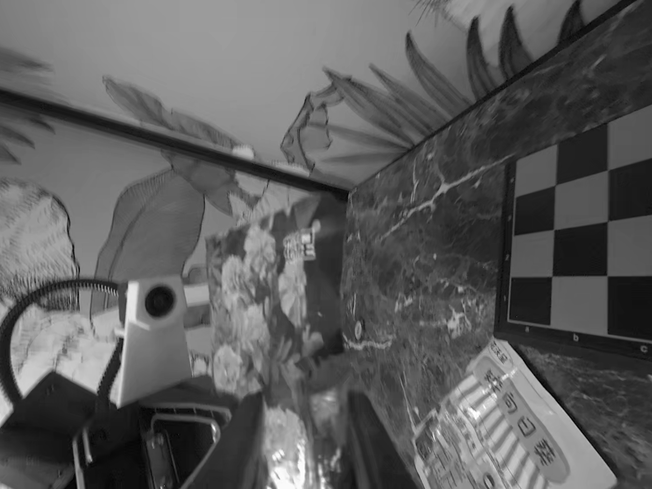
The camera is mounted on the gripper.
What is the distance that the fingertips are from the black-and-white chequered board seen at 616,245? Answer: Approx. 0.206 meters.
